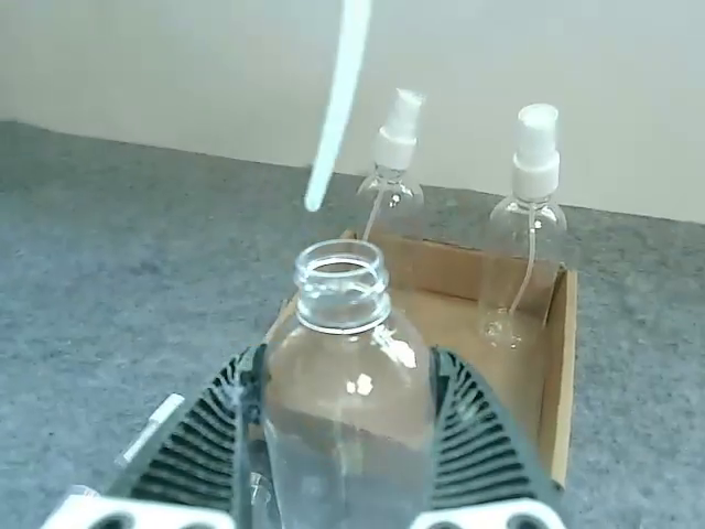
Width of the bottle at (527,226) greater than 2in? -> no
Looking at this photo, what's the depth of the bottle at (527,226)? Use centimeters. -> 26.1cm
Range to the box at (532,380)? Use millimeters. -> 286mm
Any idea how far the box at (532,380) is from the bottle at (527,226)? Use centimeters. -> 9.1cm
